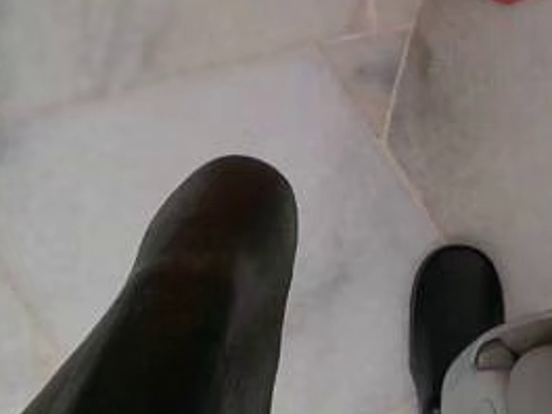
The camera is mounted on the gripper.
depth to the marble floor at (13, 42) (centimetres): 68.8
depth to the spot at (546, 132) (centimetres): 62.7
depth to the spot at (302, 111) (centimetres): 65.4
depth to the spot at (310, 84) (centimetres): 65.3
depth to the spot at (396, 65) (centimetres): 64.4
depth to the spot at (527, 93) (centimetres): 63.0
